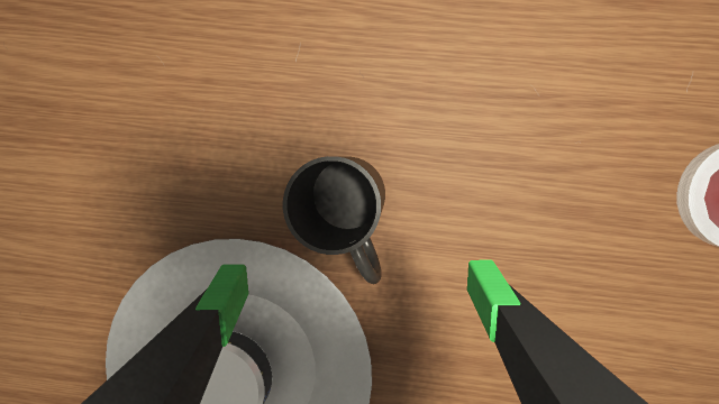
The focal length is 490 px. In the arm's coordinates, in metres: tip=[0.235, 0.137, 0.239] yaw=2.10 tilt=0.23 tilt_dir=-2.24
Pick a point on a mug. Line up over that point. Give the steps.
Mug: at (337, 209)
Going straight down, the gripper lands at: (379, 213)
Offset right in the picture ≈ -0.041 m
Offset up in the picture ≈ -0.007 m
Picture right, in the arm's axes = (cos(yaw), sin(yaw)) = (cos(2.10), sin(2.10)) = (-0.505, 0.863)
Picture up, in the arm's axes = (-sin(yaw), cos(yaw)) = (-0.863, -0.505)
Move = offset right × picture right + offset up × picture up = -0.041 × (-0.505, 0.863) + (-0.007) × (-0.863, -0.505) = (0.027, -0.032) m
New position = tip + move = (0.235, 0.137) + (0.027, -0.032) = (0.262, 0.105) m
Length of the move = √(0.027² + (-0.032)²) = 0.042 m
Lined up before the move (within 0.02 m)? 0.042 ≥ 0.02, so no
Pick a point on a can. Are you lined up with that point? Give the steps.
Can: at (239, 374)
Going straight down, the gripper lands at: (379, 213)
Offset right in the picture ≈ -0.124 m
Offset up in the picture ≈ -0.145 m
Picture right, in the arm's axes = (cos(yaw), sin(yaw)) = (cos(2.10), sin(2.10)) = (-0.505, 0.863)
Picture up, in the arm's axes = (-sin(yaw), cos(yaw)) = (-0.863, -0.505)
Move = offset right × picture right + offset up × picture up = -0.124 × (-0.505, 0.863) + (-0.145) × (-0.863, -0.505) = (0.188, -0.034) m
New position = tip + move = (0.235, 0.137) + (0.188, -0.034) = (0.423, 0.103) m
Length of the move = √(0.188² + (-0.034)²) = 0.191 m
Lined up (within 0.02 m)? 0.191 ≥ 0.02, so no
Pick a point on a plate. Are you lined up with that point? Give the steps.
Plate: at (273, 317)
Going straight down, the gripper lands at: (379, 213)
Offset right in the picture ≈ -0.102 m
Offset up in the picture ≈ -0.106 m
Picture right, in the arm's axes = (cos(yaw), sin(yaw)) = (cos(2.10), sin(2.10)) = (-0.505, 0.863)
Picture up, in the arm's axes = (-sin(yaw), cos(yaw)) = (-0.863, -0.505)
Move = offset right × picture right + offset up × picture up = -0.102 × (-0.505, 0.863) + (-0.106) × (-0.863, -0.505) = (0.143, -0.034) m
New position = tip + move = (0.235, 0.137) + (0.143, -0.034) = (0.378, 0.103) m
Length of the move = √(0.143² + (-0.034)²) = 0.147 m
Lined up (within 0.02 m)? 0.147 ≥ 0.02, so no
